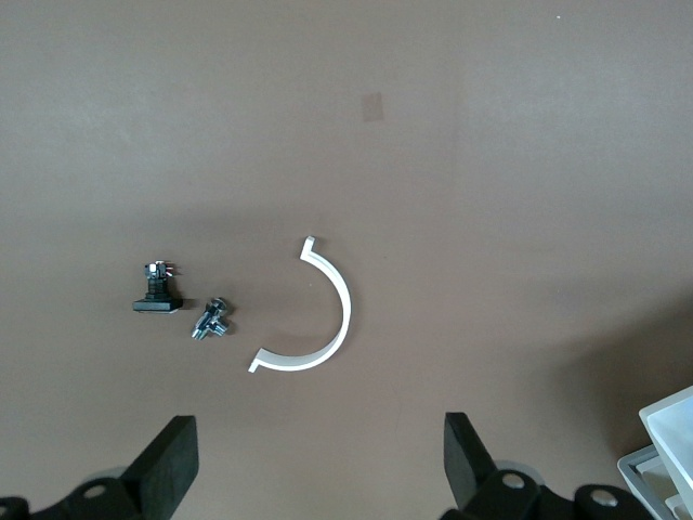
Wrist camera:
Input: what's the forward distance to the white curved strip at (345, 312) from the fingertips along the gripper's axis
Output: 36.4 centimetres.
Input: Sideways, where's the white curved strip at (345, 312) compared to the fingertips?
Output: Best guess: 0.5 centimetres right.
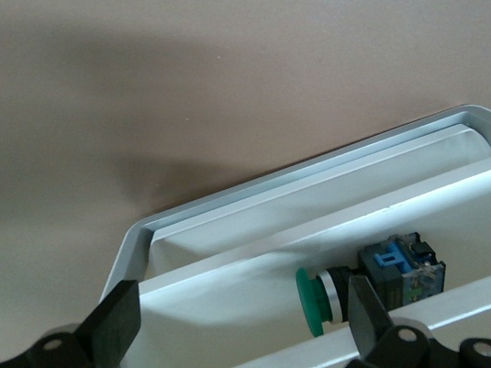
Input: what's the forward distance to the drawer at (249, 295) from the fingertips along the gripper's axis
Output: 3.9 centimetres.
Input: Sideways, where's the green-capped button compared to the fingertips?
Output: Best guess: 3.6 centimetres right.
